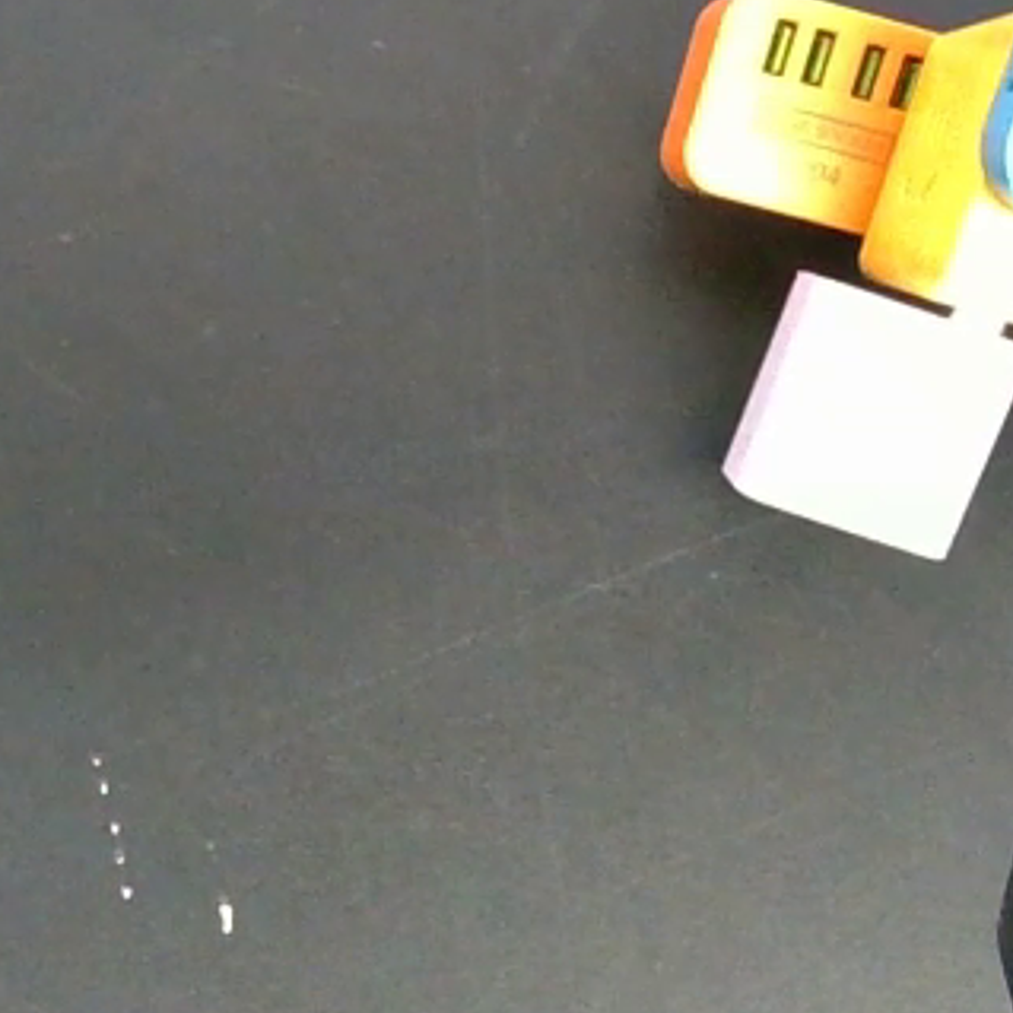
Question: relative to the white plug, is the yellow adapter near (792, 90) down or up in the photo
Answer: up

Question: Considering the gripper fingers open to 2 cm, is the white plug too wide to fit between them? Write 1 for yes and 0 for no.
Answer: 1

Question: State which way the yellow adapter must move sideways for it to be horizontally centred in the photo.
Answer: left

